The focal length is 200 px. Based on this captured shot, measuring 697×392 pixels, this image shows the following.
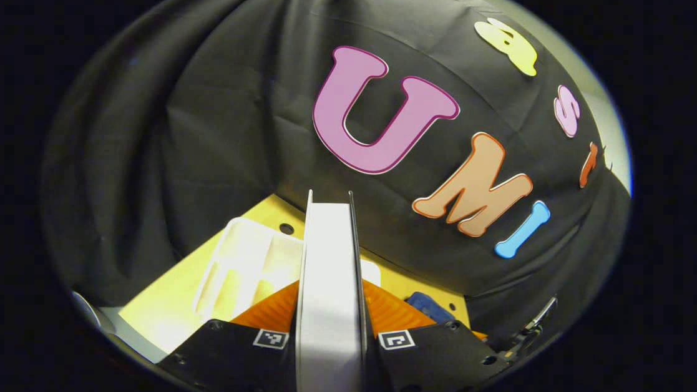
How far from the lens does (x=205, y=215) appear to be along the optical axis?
544mm

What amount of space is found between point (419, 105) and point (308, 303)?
0.410 m

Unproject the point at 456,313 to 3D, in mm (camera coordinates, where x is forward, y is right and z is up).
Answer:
(617, 473, -567)

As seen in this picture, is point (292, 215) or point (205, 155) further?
point (292, 215)

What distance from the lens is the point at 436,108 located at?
13.35 inches

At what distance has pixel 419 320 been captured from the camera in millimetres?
76

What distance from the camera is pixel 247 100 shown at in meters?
0.410

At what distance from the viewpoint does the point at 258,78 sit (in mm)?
375

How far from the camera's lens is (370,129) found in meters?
0.431

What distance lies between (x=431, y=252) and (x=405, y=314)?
1.891 feet

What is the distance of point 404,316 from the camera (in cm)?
8.1

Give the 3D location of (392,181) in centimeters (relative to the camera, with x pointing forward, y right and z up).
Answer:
(48.3, 10.8, 4.1)

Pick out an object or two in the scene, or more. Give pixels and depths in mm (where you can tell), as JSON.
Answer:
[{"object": "bookshelf", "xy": [246, 265]}, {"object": "book", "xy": [328, 246], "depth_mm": 127}, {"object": "schoolbag", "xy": [427, 305]}]

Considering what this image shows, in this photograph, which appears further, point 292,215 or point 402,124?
point 292,215

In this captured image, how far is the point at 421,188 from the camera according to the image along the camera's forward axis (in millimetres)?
472

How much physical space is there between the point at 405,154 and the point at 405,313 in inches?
15.42

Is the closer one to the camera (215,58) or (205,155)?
(215,58)

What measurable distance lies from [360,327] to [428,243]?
0.555m
